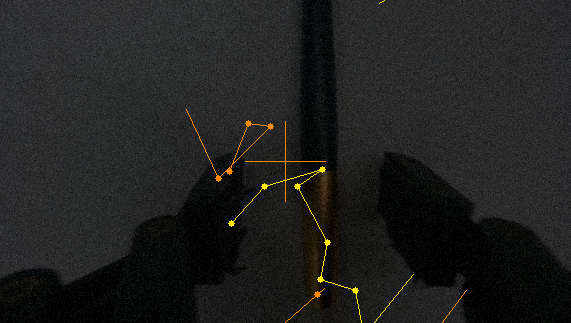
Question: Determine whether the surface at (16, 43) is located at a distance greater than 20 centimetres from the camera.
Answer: No

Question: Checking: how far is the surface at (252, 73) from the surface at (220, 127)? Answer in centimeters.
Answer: Approximately 2.3 centimetres

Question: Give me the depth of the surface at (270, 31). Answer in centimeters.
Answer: Approximately 10.6 centimetres

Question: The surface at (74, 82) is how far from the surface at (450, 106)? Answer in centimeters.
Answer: Approximately 14.1 centimetres

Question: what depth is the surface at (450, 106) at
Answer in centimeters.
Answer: Approximately 10.6 centimetres

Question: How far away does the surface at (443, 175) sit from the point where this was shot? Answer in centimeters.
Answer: Approximately 10.8 centimetres

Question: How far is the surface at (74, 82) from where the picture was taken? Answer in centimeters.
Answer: Approximately 11.0 centimetres

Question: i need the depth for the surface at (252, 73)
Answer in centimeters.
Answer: Approximately 10.8 centimetres

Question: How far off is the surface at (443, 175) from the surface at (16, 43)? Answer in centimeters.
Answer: Approximately 16.8 centimetres

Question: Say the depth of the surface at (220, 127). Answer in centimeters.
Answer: Approximately 11.0 centimetres

